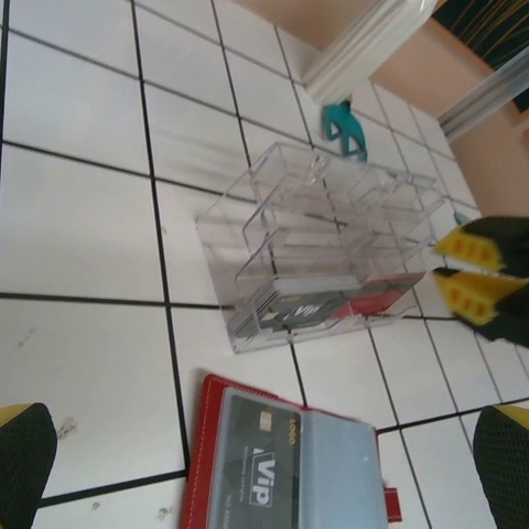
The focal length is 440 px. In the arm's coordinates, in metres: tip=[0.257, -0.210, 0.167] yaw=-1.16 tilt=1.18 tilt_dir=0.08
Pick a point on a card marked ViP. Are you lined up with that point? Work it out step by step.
Card marked ViP: at (260, 485)
Where the gripper would land, going straight down: (51, 496)
Error right in the image ≈ 0.111 m
Error up in the image ≈ 0.013 m
Image right, in the arm's axes = (cos(yaw), sin(yaw)) = (cos(-1.16), sin(-1.16)) = (0.399, -0.917)
Image up, in the arm's axes = (-sin(yaw), cos(yaw)) = (0.917, 0.399)
Move = error right * image right + error up * image up = 0.111 * (0.399, -0.917) + 0.013 * (0.917, 0.399) = (0.056, -0.097) m
Target = tip + move = (0.257, -0.210) + (0.056, -0.097) = (0.313, -0.307) m
Distance to move = sqrt(0.056^2 + (-0.097)^2) = 0.112 m
Lined up (within 0.02 m)? 0.112 >= 0.02, so no
